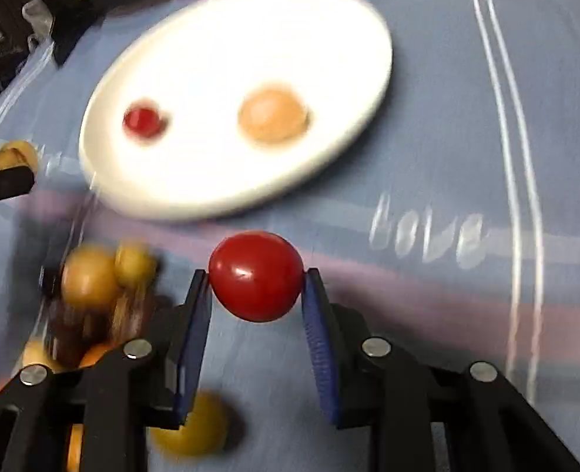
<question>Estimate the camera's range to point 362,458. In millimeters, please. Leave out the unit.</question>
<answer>145</answer>
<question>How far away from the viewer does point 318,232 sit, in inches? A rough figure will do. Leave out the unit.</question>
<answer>8</answer>
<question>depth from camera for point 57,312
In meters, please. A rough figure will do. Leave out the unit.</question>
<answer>0.18</answer>
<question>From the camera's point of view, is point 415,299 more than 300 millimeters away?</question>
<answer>No</answer>
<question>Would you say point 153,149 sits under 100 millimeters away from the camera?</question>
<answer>No</answer>
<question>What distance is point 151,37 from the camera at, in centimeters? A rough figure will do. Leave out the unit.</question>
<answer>30</answer>
